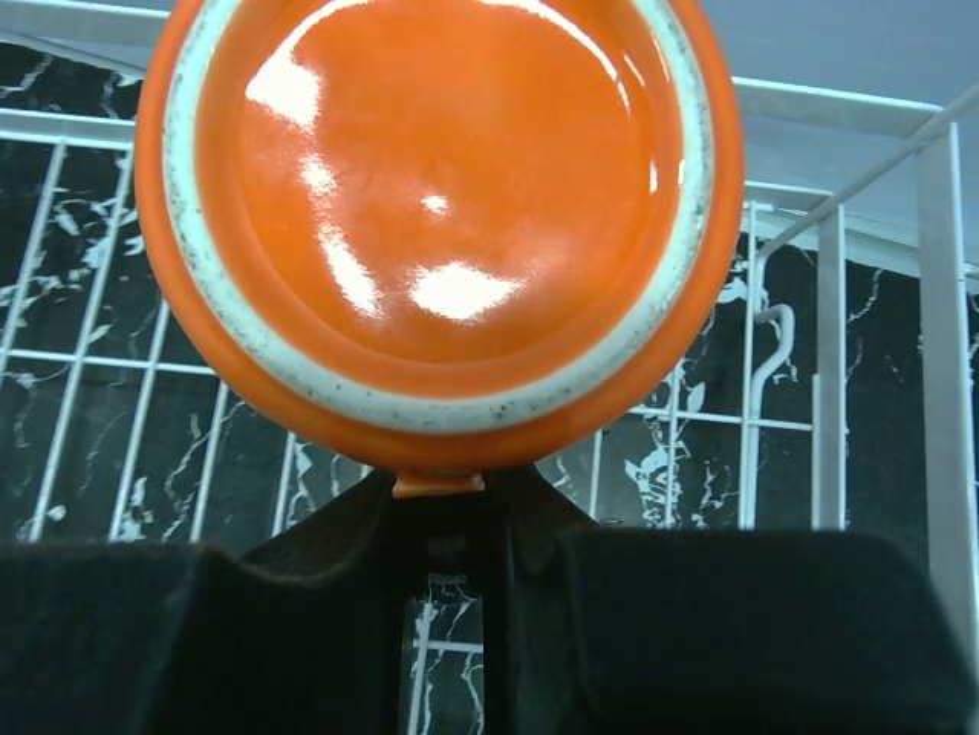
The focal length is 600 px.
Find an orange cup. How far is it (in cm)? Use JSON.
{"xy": [439, 222], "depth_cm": 8.7}
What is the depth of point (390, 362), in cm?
8.1
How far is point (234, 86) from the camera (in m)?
0.09
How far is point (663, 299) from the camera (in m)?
0.08
